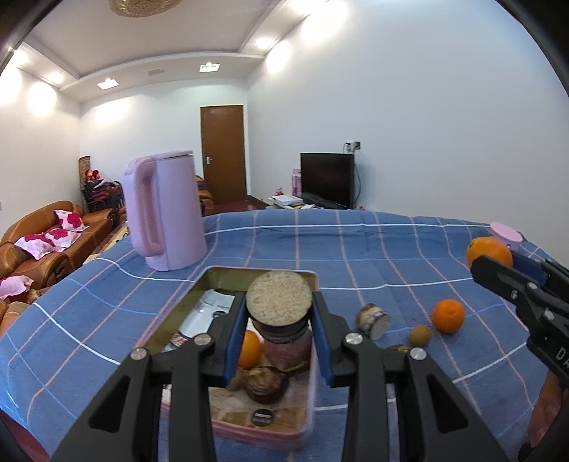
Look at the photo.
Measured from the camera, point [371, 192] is 1.6m away.
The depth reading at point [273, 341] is 0.1m.
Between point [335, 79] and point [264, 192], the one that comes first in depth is point [335, 79].
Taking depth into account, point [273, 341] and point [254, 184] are 4.3m apart.
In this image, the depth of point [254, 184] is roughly 4.2m.
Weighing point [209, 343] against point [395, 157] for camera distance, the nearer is point [209, 343].
